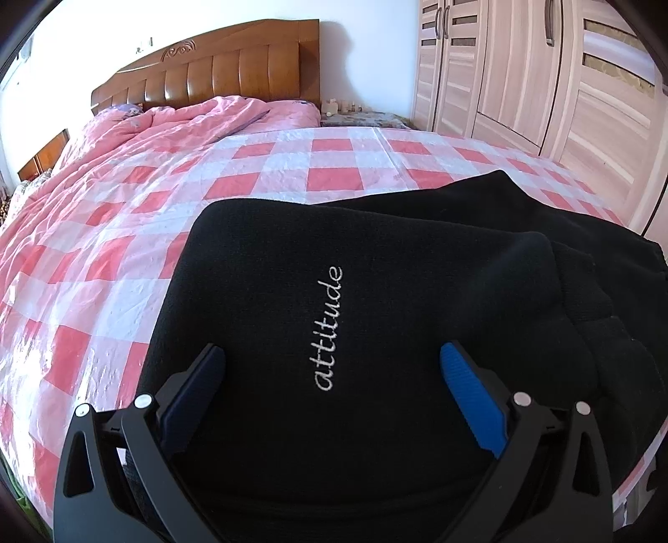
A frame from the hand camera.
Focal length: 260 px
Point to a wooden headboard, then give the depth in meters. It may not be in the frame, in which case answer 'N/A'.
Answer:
x=217, y=71, 1.066 m
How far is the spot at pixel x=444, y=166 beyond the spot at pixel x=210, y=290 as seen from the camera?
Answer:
With the spot at pixel x=210, y=290 set to zero depth, the spot at pixel x=444, y=166 sits at 0.163 m.
